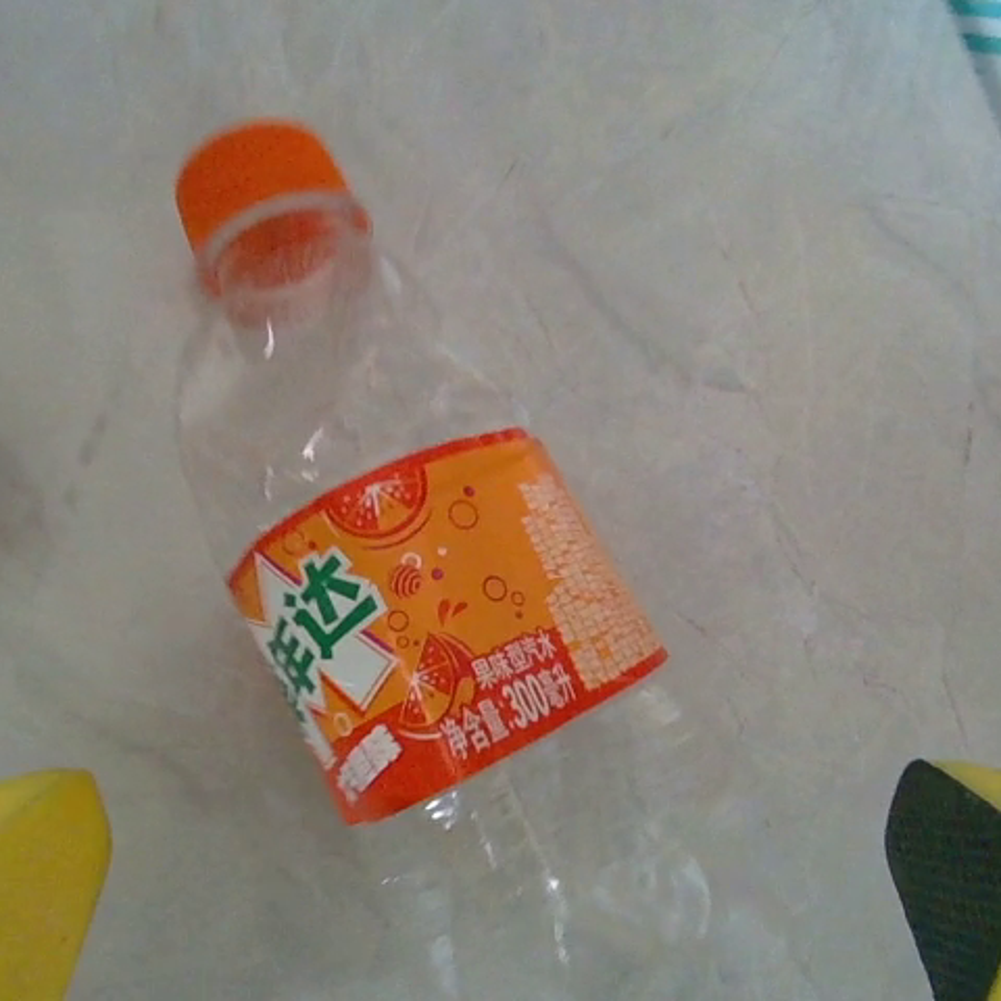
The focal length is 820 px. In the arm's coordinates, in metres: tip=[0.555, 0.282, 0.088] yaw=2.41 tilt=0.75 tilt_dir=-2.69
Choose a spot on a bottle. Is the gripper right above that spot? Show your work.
Bottle: pixel (457, 645)
Spot straight below the gripper: (480, 804)
Gap right in the image ≈ -0.003 m
Gap up in the image ≈ 0.019 m
Image right, in the arm's axes = (cos(yaw), sin(yaw)) = (cos(2.41), sin(2.41)) = (-0.744, 0.668)
Image up, in the arm's axes = (-sin(yaw), cos(yaw)) = (-0.668, -0.744)
Move = gap right × image right + gap up × image up = -0.003 × (-0.744, 0.668) + 0.019 × (-0.668, -0.744) = (-0.010, -0.016) m
Target = tip + move = (0.555, 0.282) + (-0.010, -0.016) = (0.545, 0.266) m
Distance to move = √((-0.010)² + (-0.016)²) = 0.019 m
Lined up (within 0.02 m)? 0.019 < 0.02, so yes
